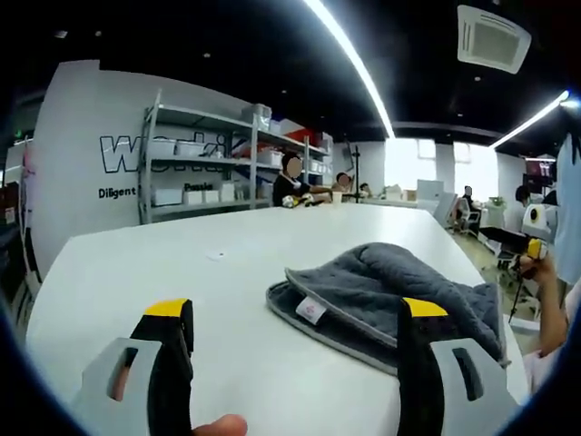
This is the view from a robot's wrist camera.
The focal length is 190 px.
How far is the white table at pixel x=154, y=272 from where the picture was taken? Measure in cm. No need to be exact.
30
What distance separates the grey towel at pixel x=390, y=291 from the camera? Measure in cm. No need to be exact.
24
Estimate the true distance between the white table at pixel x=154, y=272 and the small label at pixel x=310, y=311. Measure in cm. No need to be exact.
31
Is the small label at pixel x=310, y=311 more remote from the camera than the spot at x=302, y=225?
no
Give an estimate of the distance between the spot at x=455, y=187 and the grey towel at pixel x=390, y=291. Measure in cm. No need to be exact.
618
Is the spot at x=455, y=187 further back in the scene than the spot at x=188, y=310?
yes
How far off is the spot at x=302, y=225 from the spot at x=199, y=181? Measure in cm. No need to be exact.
234
